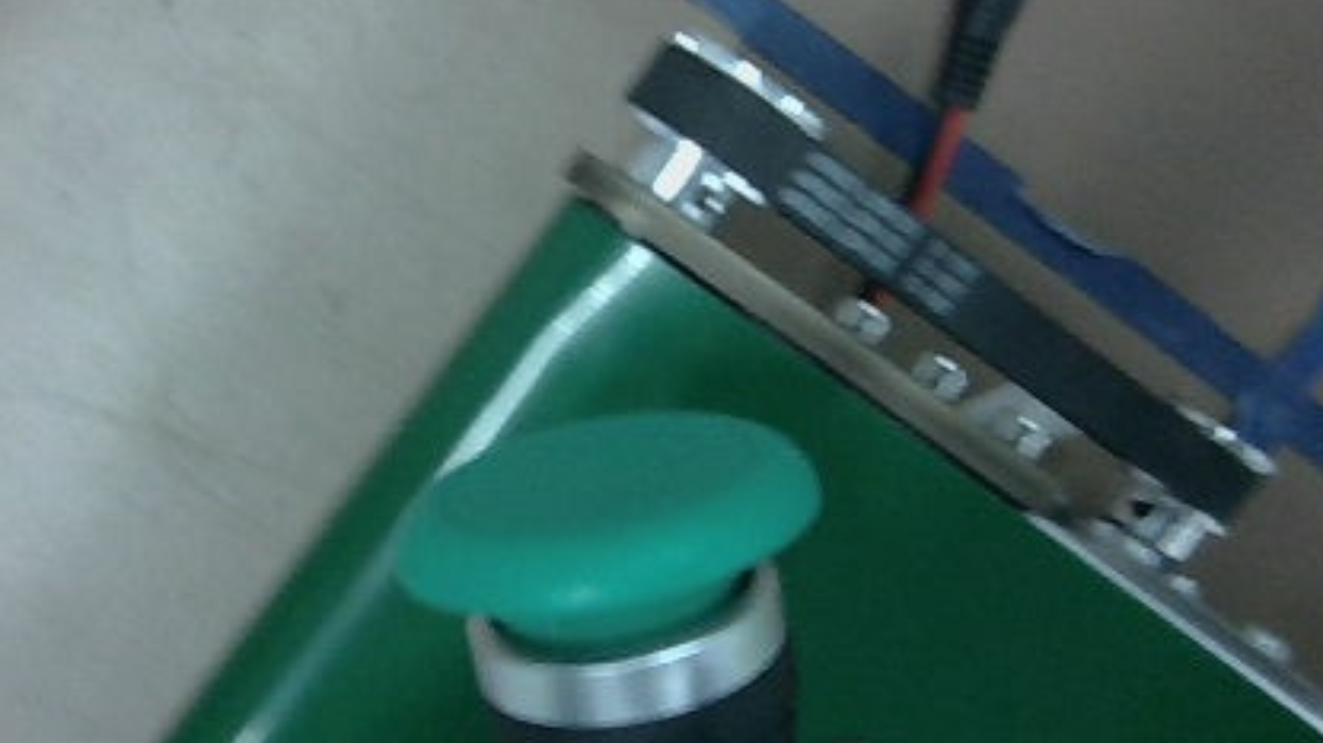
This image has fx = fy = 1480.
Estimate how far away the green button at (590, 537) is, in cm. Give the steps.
Real size ≈ 4.0 cm
Opposite edges: (401, 575), (817, 492)
Apparent size = √((817 − 401)² + (575 − 492)²) = 424 px
Distance from the camera = focal length × real size / apparent size = 1480 × 4.0 / 424 = 14.0 cm
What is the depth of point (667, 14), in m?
0.264
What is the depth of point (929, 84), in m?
0.266
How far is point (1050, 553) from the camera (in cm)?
20.5
